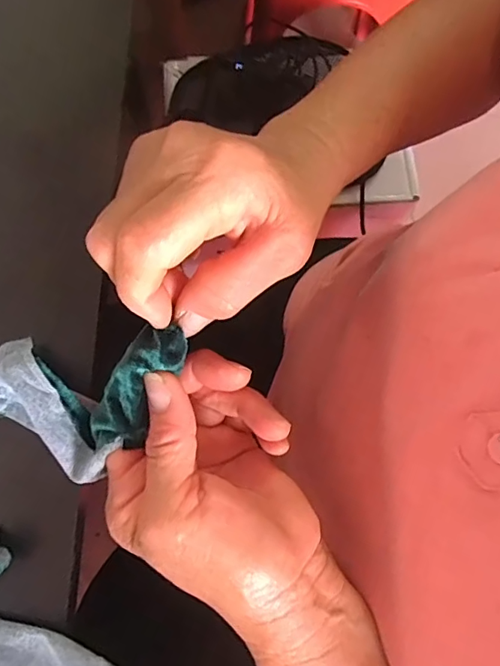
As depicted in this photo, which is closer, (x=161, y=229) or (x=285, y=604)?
(x=161, y=229)

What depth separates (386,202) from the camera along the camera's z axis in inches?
24.25

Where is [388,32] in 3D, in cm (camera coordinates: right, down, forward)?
(7.9, -17.2, 27.0)

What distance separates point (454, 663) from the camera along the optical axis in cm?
19.2

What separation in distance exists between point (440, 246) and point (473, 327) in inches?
1.77

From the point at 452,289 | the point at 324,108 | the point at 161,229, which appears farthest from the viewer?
the point at 324,108

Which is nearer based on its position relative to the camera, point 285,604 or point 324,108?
point 285,604

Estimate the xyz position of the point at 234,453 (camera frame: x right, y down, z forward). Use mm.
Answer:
(-8, 63, 251)

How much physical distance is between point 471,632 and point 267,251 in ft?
0.545

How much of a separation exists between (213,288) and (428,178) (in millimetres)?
496

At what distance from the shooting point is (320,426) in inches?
11.77

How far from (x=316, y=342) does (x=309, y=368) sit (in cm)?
2.1

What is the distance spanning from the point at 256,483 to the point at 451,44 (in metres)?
0.265

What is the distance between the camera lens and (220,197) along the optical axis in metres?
0.173

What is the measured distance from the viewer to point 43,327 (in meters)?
0.289

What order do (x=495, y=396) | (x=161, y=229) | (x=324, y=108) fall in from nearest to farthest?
1. (x=161, y=229)
2. (x=495, y=396)
3. (x=324, y=108)

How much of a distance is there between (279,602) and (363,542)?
6.7cm

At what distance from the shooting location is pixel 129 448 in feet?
0.714

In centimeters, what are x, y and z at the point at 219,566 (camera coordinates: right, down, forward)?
(-1.2, 9.4, 19.5)

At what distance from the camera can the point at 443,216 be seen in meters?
0.239

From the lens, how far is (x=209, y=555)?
0.636 ft

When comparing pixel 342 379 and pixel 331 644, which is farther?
pixel 342 379

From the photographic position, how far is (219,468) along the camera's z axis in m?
0.245
